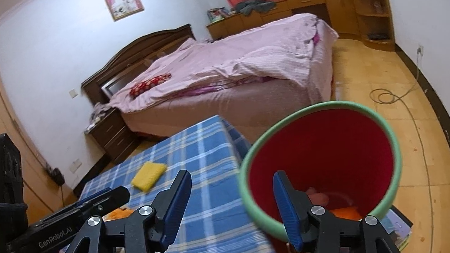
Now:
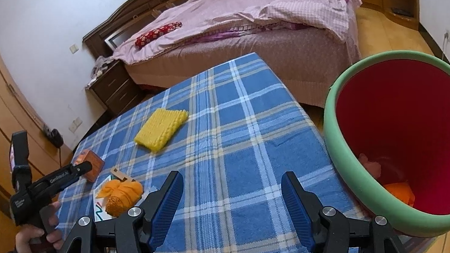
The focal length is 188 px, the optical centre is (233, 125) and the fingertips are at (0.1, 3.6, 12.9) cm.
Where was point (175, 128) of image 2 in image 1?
[157, 176]
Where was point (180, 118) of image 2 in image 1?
[161, 169]
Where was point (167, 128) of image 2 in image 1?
[153, 175]
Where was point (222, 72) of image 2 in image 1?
[192, 133]
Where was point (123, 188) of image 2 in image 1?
[124, 213]
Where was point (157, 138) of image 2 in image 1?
[146, 182]
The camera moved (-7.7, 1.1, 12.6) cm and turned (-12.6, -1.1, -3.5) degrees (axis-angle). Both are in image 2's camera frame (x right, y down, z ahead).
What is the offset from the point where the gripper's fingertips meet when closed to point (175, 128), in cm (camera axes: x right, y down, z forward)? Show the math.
In image 1: (157, 176)
Lens distortion: too large to triangulate
Estimated depth: about 27.0 cm
Right of the camera: about -8.7 cm
Down from the camera: about 0.5 cm
Offset = (right, down, depth) - fingertips = (-8.7, 0.5, 27.0) - (0.1, 3.6, 12.9) = (-8.8, -3.1, 14.1) cm
Between the fingers? no
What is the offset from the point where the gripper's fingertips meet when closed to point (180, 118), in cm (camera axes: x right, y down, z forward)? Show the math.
In image 1: (161, 169)
Lens distortion: too large to triangulate
Estimated depth: about 27.9 cm
Right of the camera: about -8.2 cm
Down from the camera: about -1.2 cm
Offset = (right, down, depth) - fingertips = (-8.2, -1.2, 27.9) - (0.1, 3.6, 12.9) = (-8.3, -4.8, 15.0) cm
Between the fingers? no
